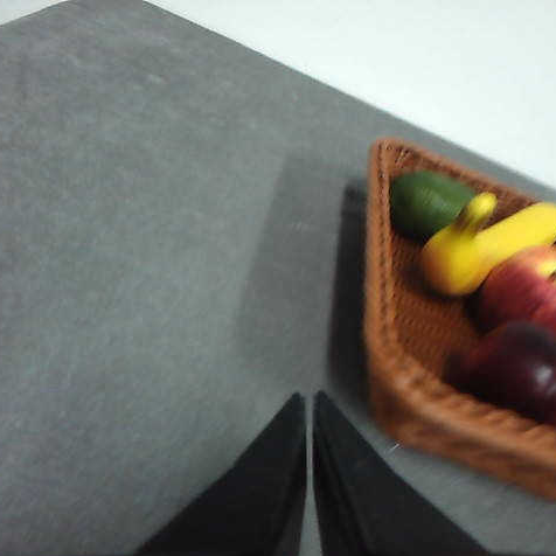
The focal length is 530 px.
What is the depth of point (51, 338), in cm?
25.4
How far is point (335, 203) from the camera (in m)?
0.467
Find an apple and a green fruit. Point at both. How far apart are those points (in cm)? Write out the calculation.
Apple: at (543, 285), depth ≈ 33.9 cm
Green fruit: at (426, 199), depth ≈ 42.1 cm
Difference across the image ≈ 8.8 cm
Depth difference = 42.1 − 33.9 = 8.2 cm
Total distance = √(difference across the image² + depth difference²) = √(8.8² + 8.2²) = 12.0 cm
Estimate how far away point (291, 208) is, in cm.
43.1
